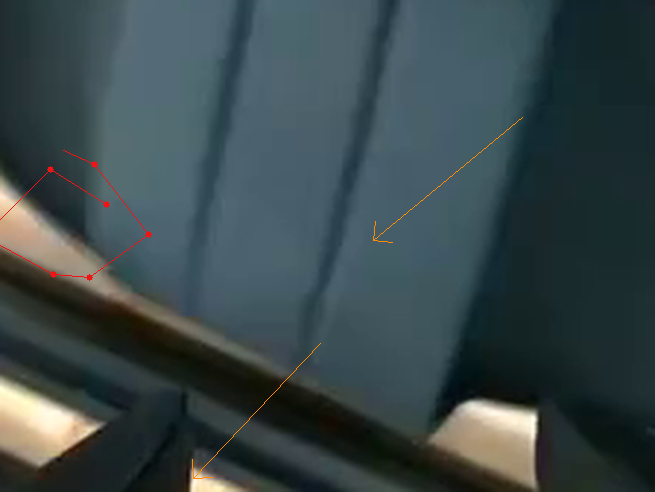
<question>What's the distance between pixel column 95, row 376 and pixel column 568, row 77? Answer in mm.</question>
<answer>120</answer>
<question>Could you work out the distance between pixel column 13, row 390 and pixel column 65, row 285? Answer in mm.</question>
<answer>31</answer>
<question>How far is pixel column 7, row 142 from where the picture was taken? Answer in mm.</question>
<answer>207</answer>
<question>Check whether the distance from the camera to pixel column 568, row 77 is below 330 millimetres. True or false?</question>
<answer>True</answer>
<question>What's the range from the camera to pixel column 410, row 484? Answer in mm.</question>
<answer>209</answer>
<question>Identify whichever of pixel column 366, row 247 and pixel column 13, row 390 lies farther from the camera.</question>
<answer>pixel column 13, row 390</answer>
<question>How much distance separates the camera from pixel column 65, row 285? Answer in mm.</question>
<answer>220</answer>
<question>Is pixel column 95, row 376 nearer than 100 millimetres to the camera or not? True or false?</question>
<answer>False</answer>
